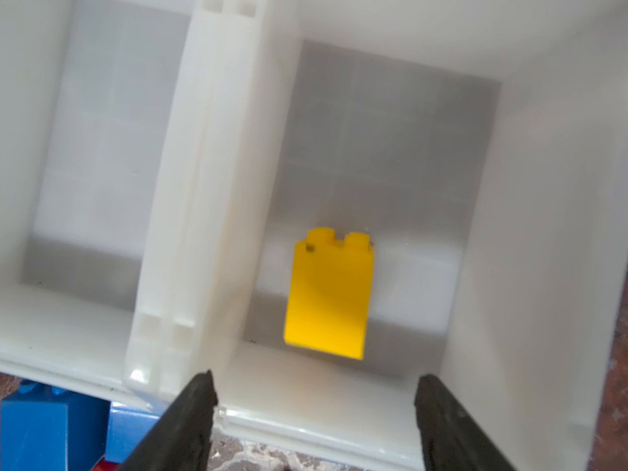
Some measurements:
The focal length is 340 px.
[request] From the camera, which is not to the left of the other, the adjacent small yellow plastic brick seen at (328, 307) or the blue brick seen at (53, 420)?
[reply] the adjacent small yellow plastic brick
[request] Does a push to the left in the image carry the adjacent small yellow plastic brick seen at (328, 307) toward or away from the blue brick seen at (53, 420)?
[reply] toward
